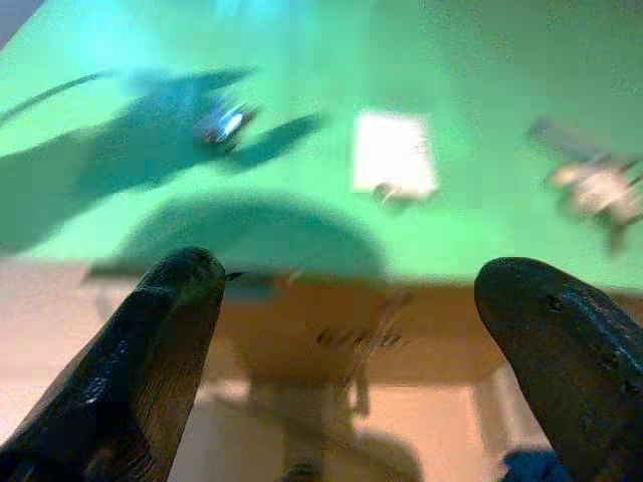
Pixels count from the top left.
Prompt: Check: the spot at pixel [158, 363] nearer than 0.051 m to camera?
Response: No

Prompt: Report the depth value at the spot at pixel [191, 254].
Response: 95 mm

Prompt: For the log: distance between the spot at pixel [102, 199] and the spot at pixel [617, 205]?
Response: 304 mm

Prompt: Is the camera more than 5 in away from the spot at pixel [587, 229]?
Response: Yes

